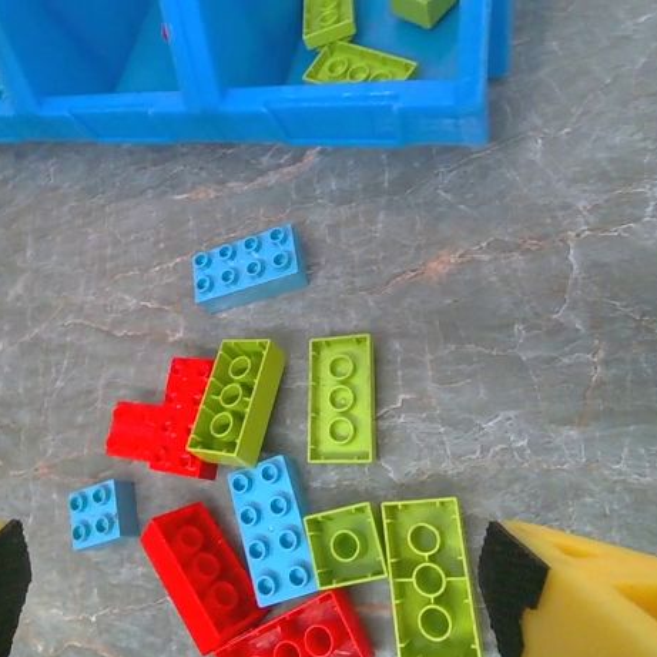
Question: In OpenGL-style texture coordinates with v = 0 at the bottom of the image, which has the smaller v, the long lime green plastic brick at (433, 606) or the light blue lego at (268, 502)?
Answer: the long lime green plastic brick

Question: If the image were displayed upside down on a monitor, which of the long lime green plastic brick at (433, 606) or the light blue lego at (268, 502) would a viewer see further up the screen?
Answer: the long lime green plastic brick

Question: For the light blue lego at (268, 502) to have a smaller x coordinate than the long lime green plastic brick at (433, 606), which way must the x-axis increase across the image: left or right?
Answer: right

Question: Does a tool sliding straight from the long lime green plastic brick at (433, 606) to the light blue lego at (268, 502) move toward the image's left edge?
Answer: yes

